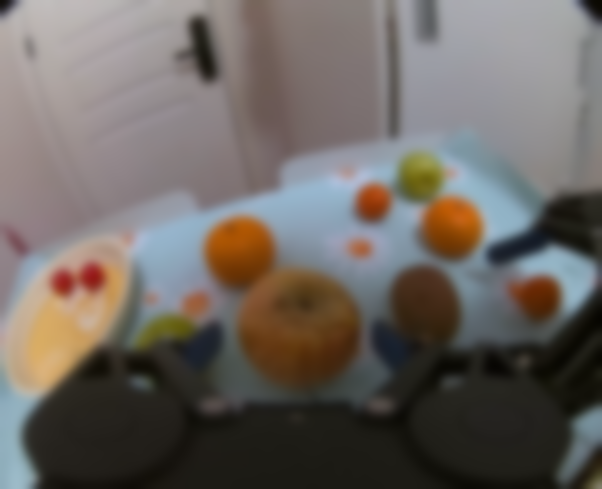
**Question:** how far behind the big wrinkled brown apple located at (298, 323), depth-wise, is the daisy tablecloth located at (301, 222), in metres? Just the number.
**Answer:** 0.158

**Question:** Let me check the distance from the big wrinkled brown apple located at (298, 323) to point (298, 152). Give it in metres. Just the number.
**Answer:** 0.993

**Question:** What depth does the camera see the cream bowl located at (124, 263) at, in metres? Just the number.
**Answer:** 0.244

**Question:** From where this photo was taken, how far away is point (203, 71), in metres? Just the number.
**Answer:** 0.846

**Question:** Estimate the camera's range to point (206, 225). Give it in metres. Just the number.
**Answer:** 0.307

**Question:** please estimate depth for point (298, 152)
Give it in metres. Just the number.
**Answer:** 1.021

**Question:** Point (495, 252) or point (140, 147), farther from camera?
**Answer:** point (140, 147)

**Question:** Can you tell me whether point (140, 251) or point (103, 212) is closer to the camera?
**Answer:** point (140, 251)

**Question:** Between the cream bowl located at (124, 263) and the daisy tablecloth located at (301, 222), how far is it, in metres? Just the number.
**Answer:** 0.189

